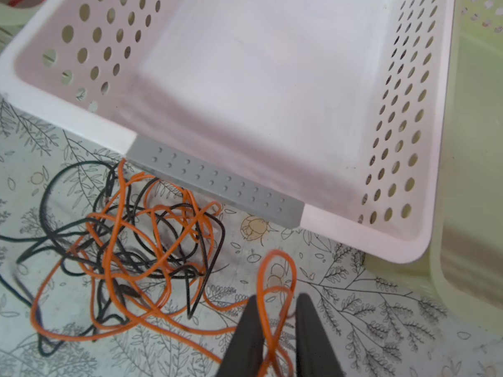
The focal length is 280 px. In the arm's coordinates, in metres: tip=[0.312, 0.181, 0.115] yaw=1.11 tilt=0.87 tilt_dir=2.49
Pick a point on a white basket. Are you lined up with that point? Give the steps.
White basket: at (240, 40)
Spot straight below the gripper: (242, 292)
Gap right in the picture ≈ -0.011 m
Gap up in the picture ≈ 0.189 m
Picture right, in the arm's axes = (cos(yaw), sin(yaw)) = (cos(1.11), sin(1.11)) = (0.445, 0.896)
Picture up, in the arm's axes = (-sin(yaw), cos(yaw)) = (-0.896, 0.445)
Move = gap right · picture right + gap up · picture up = -0.011 · (0.445, 0.896) + 0.189 · (-0.896, 0.445) = (-0.174, 0.074) m
Target = tip + move = (0.312, 0.181) + (-0.174, 0.074) = (0.138, 0.255) m
Distance to move = √((-0.174)² + 0.074²) = 0.189 m
Lined up (within 0.02 m)? 0.189 ≥ 0.02, so no
